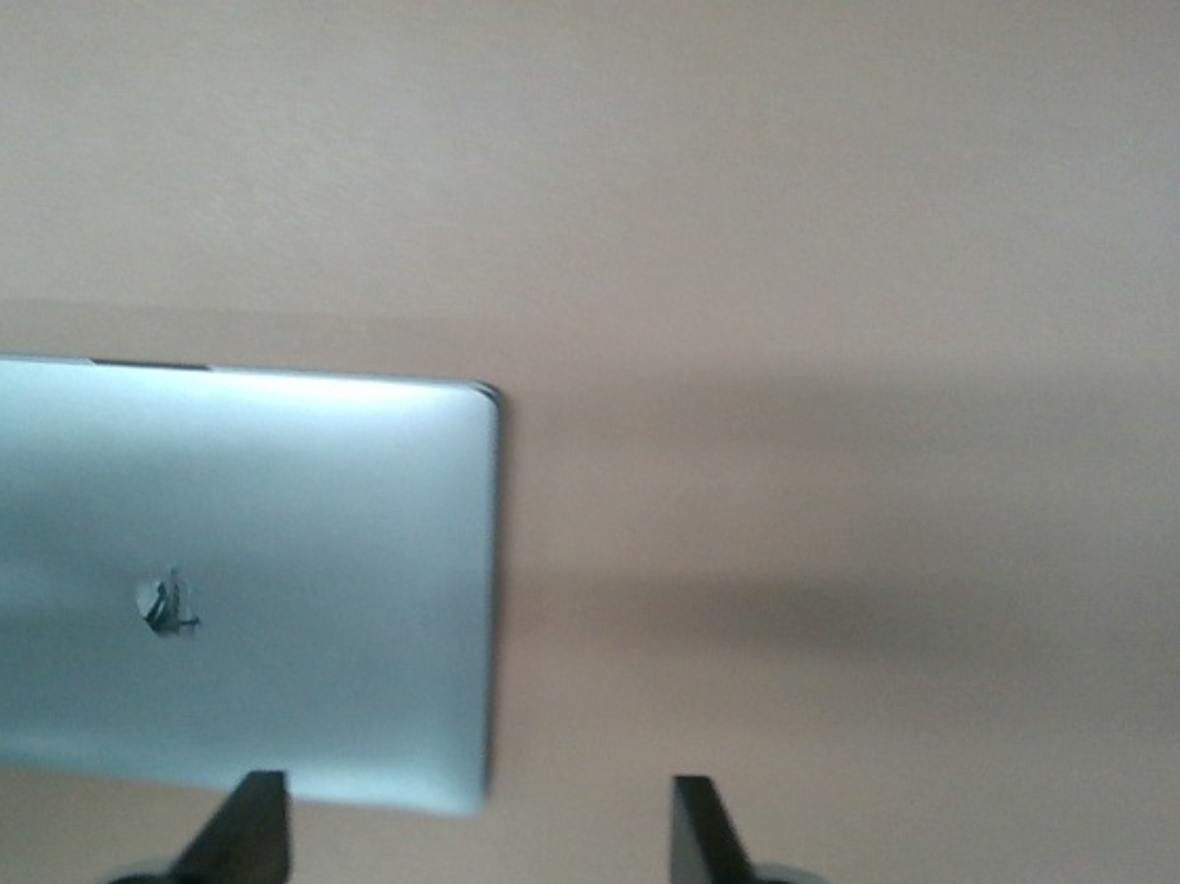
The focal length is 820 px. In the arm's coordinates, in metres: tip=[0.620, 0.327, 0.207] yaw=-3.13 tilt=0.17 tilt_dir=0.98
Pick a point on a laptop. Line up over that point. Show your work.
Laptop: at (178, 572)
Where the gripper would land: (556, 523)
Gap right in the image: about -0.175 m
Gap up in the image: about -0.023 m
Image right, in the arm's axes = (cos(yaw), sin(yaw)) = (cos(-3.13), sin(-3.13)) = (-1.000, -0.012)
Image up, in the arm's axes = (-sin(yaw), cos(yaw)) = (0.012, -1.000)
Move = gap right * image right + gap up * image up = -0.175 * (-1.000, -0.012) + (-0.023) * (0.012, -1.000) = (0.175, 0.025) m
New position = tip + move = (0.620, 0.327) + (0.175, 0.025) = (0.795, 0.352) m
Length of the move = sqrt(0.175^2 + 0.025^2) = 0.177 m
Lined up before moving (within 0.02 m)? 0.177 >= 0.02, so no
